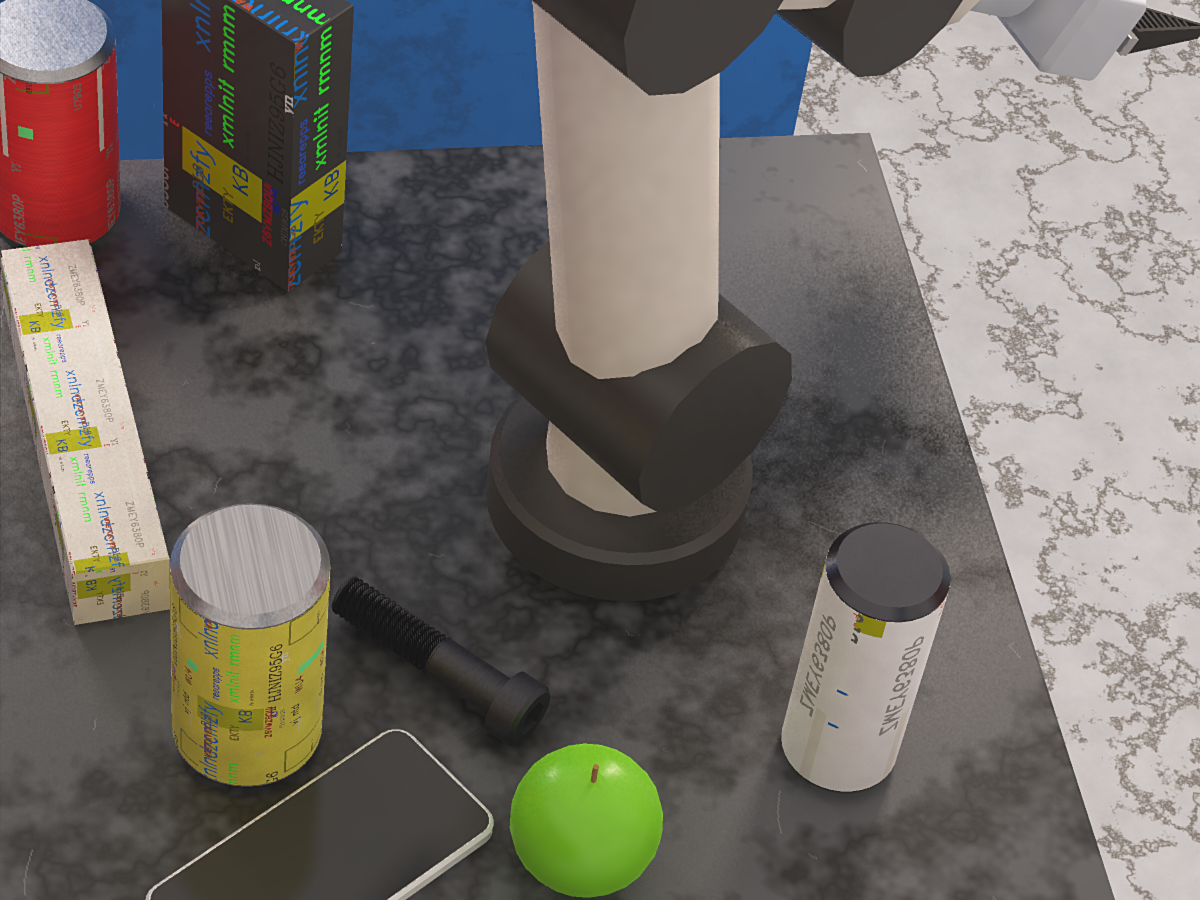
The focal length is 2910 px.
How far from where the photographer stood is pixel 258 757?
49.44 inches

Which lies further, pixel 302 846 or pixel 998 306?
pixel 998 306

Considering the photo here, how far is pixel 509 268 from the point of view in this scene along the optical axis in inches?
59.08

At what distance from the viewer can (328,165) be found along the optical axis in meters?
1.435

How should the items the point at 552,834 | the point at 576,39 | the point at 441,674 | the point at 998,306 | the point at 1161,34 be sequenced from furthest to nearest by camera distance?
the point at 998,306 → the point at 1161,34 → the point at 441,674 → the point at 552,834 → the point at 576,39

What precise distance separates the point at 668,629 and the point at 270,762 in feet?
0.675

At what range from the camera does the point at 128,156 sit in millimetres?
1727

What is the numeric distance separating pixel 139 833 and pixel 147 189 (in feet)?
1.301

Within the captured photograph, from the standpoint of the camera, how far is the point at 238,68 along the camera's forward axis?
1.390 metres

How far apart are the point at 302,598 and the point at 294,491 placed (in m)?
0.200

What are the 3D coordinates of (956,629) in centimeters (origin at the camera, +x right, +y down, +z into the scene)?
(16.8, 8.5, 137.5)

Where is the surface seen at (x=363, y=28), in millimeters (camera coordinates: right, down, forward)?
(-136, -243, 1681)

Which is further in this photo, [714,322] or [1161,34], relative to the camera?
[1161,34]

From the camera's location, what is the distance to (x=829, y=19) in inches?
51.22

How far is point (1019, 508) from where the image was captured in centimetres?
261.9

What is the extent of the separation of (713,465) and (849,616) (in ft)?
0.457

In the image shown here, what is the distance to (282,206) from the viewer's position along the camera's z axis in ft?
4.697
